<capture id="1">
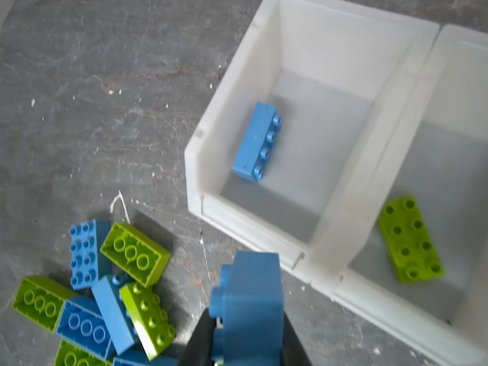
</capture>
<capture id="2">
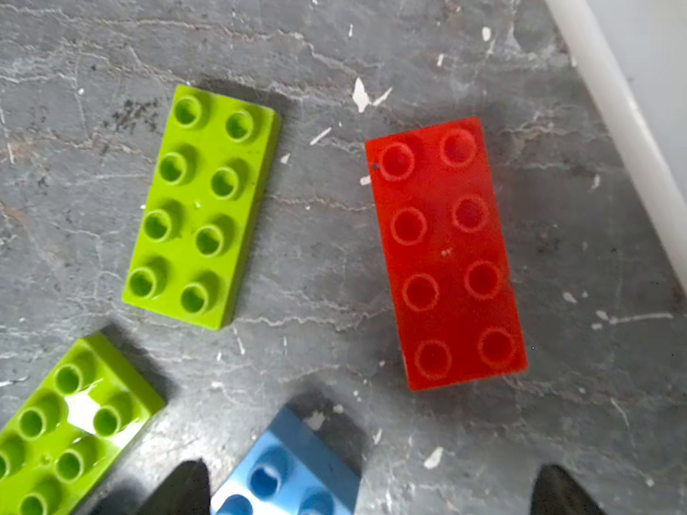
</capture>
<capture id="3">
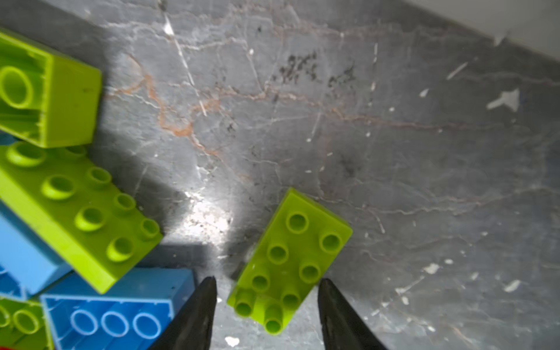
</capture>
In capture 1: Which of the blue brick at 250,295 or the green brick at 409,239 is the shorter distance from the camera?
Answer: The blue brick.
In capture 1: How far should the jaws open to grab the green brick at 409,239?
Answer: 3.3 centimeters.
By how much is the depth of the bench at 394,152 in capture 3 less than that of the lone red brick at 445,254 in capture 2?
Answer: 3.8 centimeters.
